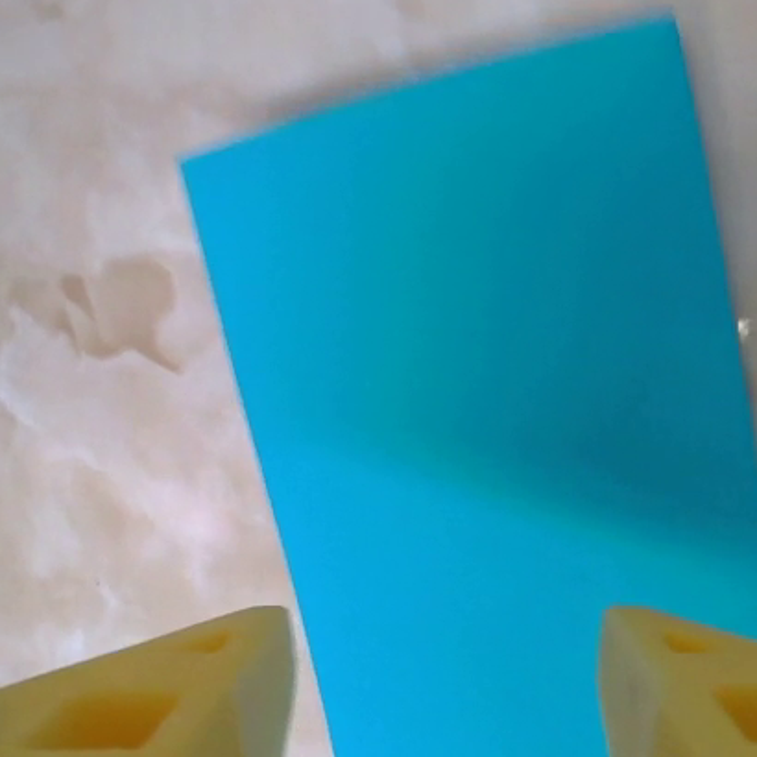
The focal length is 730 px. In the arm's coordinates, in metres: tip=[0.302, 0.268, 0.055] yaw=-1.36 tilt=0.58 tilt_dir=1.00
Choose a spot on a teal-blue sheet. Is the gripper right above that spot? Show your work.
Teal-blue sheet: pixel (469, 276)
Going straight down, the gripper lands at: (551, 543)
Offset right in the image ≈ -0.015 m
Offset up in the image ≈ 0.050 m
Image right, in the arm's axes = (cos(yaw), sin(yaw)) = (cos(-1.36), sin(-1.36)) = (0.209, -0.978)
Image up, in the arm's axes = (-sin(yaw), cos(yaw)) = (0.978, 0.209)
Move = offset right × image right + offset up × image up = -0.015 × (0.209, -0.978) + 0.050 × (0.978, 0.209) = (0.046, 0.025) m
Target = tip + move = (0.302, 0.268) + (0.046, 0.025) = (0.348, 0.293) m
Distance to move = √(0.046² + 0.025²) = 0.052 m
Lined up (within 0.02 m)? 0.052 ≥ 0.02, so no
